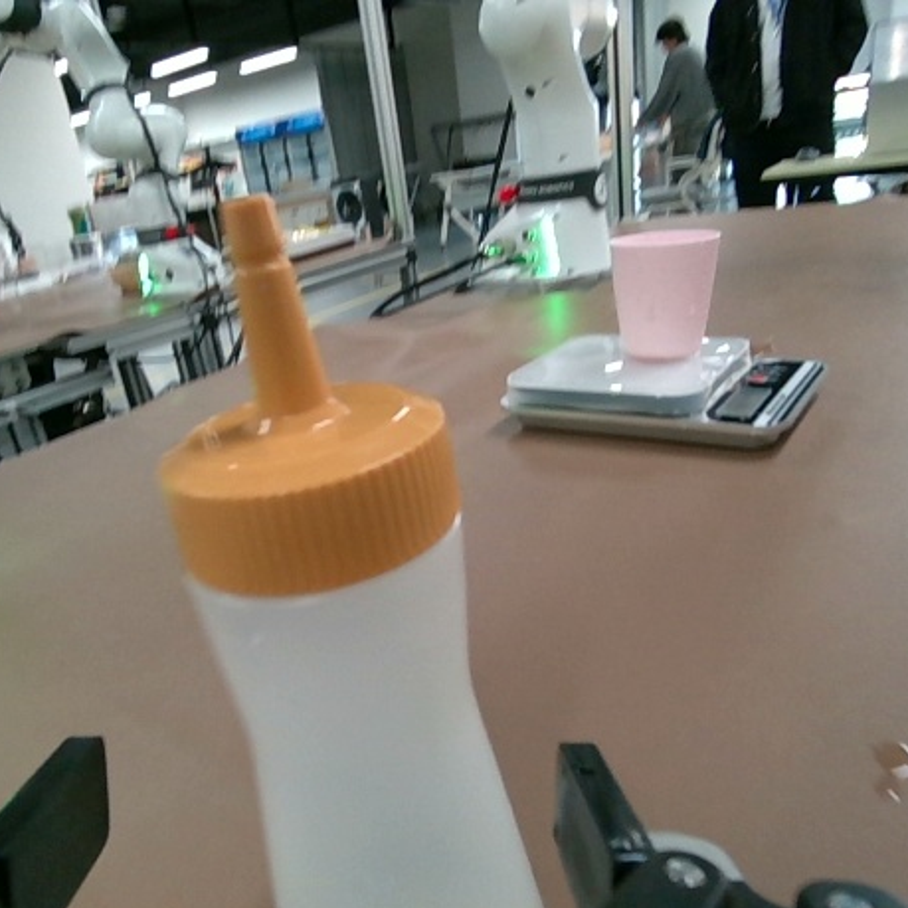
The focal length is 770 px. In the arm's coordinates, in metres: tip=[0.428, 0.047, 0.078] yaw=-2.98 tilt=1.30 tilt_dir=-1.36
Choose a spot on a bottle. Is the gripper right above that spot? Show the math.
Bottle: pixel (345, 675)
Where the gripper would land: (338, 756)
Error right in the picture ≈ 0.007 m
Error up in the picture ≈ -0.003 m
Picture right, in the arm's axes = (cos(yaw), sin(yaw)) = (cos(-2.98), sin(-2.98)) = (-0.987, -0.161)
Picture up, in the arm's axes = (-sin(yaw), cos(yaw)) = (0.161, -0.987)
Move = error right × picture right + error up × picture up = 0.007 × (-0.987, -0.161) + (-0.003) × (0.161, -0.987) = (-0.007, 0.002) m
Target = tip + move = (0.428, 0.047) + (-0.007, 0.002) = (0.421, 0.049) m
Distance to move = √((-0.007)² + 0.002²) = 0.007 m
Lined up (within 0.02 m)? 0.007 < 0.02, so yes
